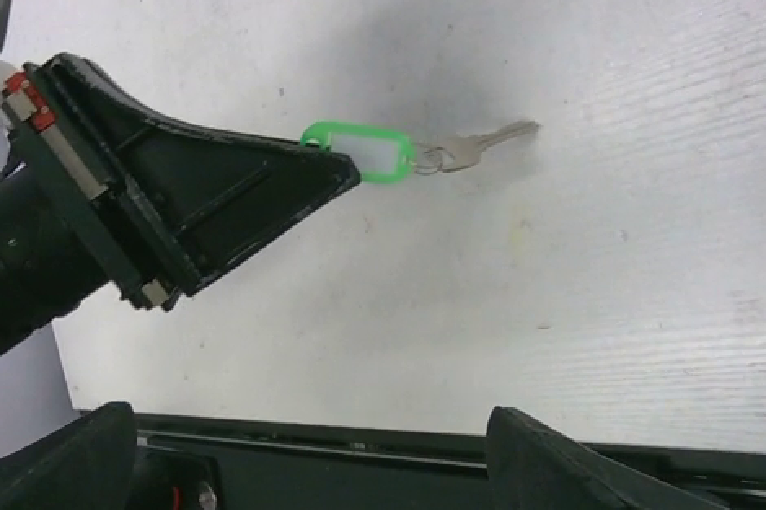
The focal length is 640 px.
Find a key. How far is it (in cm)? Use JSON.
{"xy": [465, 150], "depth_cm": 30.7}
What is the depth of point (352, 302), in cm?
39.7
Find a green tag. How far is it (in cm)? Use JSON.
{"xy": [382, 153], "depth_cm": 26.4}
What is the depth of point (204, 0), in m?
0.439
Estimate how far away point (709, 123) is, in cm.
23.2
